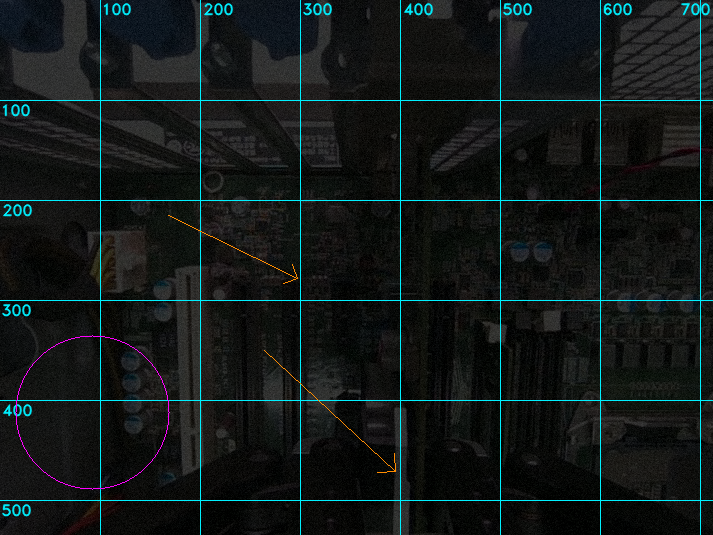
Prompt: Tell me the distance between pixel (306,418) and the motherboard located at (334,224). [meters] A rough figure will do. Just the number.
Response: 0.08

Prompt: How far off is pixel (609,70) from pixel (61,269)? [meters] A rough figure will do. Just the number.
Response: 0.16

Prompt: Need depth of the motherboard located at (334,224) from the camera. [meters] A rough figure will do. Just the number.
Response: 0.18

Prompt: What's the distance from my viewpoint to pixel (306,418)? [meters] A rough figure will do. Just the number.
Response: 0.19

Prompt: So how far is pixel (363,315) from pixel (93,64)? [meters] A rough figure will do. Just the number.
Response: 0.13

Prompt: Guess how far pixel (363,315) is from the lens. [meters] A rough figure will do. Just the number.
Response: 0.19

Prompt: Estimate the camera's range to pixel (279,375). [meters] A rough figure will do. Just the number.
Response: 0.19

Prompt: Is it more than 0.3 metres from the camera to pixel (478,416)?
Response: no

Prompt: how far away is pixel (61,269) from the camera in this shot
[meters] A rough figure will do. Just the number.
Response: 0.14

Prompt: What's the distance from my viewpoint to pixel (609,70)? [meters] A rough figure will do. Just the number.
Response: 0.07

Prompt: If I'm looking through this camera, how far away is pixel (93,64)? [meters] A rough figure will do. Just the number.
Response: 0.07

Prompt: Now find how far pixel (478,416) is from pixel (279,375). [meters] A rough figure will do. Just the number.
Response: 0.09

